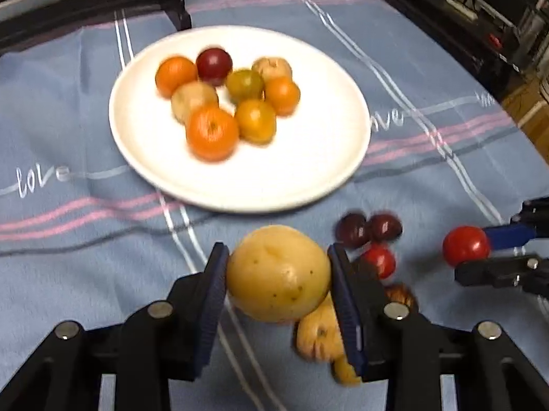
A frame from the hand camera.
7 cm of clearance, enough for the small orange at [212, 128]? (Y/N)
Y

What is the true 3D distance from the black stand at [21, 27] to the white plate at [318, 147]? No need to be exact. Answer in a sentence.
The distance is about 43 cm.

